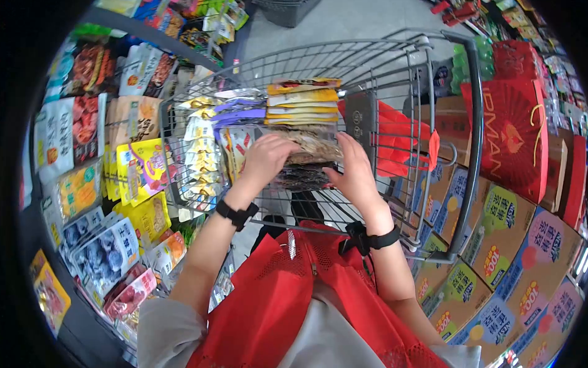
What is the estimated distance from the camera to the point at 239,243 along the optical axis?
4.770 ft

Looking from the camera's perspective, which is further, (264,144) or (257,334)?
(264,144)

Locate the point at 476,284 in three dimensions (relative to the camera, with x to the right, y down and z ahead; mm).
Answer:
(624, 339, 354)

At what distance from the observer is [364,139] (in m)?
0.495

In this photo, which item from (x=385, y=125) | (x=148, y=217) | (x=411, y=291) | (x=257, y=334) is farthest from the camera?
(x=148, y=217)

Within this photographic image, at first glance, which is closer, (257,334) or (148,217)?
(257,334)

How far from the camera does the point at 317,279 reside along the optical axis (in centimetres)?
30.1

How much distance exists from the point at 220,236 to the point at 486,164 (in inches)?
35.66

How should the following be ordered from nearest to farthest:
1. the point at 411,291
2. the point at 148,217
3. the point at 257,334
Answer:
the point at 257,334 → the point at 411,291 → the point at 148,217

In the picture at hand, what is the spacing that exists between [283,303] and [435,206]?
0.825 metres

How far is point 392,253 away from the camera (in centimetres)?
28.3

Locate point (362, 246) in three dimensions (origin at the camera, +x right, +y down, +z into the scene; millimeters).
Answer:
(128, 116, 328)

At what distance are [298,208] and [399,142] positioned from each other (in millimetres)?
908

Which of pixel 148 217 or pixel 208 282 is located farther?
pixel 148 217

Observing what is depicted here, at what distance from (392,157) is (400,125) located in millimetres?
106

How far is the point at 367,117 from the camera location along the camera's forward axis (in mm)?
468

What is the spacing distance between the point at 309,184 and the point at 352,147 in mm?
357

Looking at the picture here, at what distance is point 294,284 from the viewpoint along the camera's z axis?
0.284 m

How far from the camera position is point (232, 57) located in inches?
36.16

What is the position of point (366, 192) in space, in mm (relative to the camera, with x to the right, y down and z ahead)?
(122, 14, 304)

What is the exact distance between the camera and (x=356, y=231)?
0.340 meters

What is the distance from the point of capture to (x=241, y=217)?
363 millimetres

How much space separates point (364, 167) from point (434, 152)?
0.135 m
